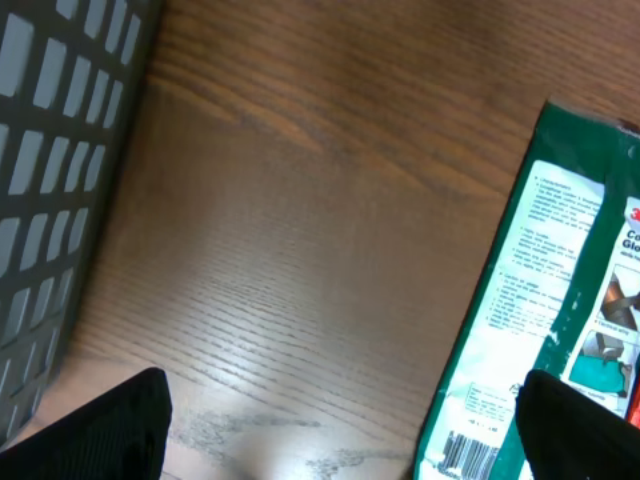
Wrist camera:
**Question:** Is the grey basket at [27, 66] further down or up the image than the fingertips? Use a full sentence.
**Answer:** The grey basket at [27, 66] is further up in the image.

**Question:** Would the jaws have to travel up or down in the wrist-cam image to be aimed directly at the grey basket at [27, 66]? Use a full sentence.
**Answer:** Pointing the TCP at the grey basket means moving it in the image up.

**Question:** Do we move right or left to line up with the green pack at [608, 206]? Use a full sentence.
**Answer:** To center on the green pack, the arm must translate right.

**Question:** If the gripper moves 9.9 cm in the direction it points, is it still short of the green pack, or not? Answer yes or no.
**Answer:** yes

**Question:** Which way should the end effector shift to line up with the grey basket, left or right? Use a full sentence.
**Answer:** In this image, the grey basket sits on the gripper's left.

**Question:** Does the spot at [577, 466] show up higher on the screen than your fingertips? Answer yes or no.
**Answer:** No.

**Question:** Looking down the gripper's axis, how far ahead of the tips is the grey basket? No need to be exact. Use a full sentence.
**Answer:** Along the gripper's pointing direction, the grey basket lies ahead of the fingertips by 9 cm.

